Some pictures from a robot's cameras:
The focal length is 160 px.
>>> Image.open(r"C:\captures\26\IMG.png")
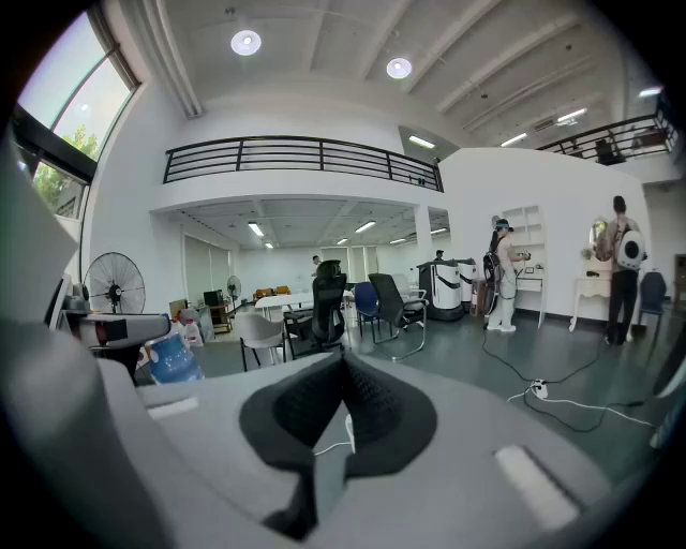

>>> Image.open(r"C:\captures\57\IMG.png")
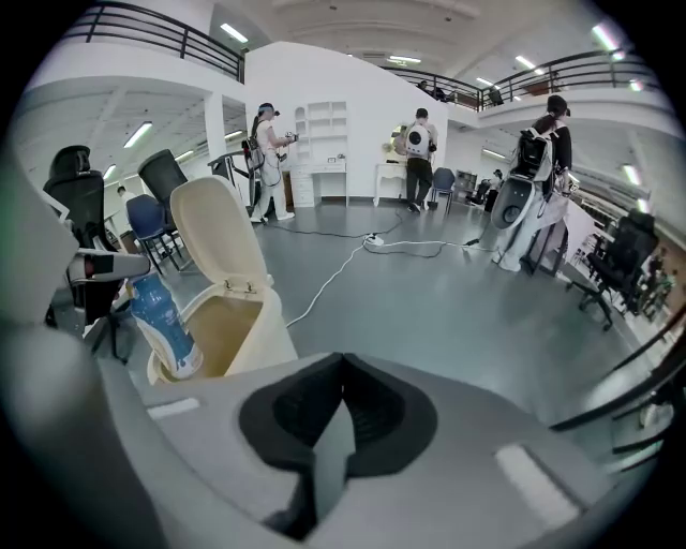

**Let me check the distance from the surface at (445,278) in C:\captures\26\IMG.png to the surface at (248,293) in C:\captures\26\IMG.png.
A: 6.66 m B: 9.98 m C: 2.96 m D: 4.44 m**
A

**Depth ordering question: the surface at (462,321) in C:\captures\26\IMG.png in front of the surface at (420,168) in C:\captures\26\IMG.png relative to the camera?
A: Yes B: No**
A

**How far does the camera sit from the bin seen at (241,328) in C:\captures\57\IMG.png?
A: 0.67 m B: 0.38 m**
B

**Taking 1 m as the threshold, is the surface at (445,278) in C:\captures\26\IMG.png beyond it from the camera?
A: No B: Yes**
B

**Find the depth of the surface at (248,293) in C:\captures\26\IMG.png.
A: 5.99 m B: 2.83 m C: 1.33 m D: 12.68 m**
A

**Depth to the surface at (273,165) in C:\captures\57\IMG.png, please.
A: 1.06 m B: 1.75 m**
B

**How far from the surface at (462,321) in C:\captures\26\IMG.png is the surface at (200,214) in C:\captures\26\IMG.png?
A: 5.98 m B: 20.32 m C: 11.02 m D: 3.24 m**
A

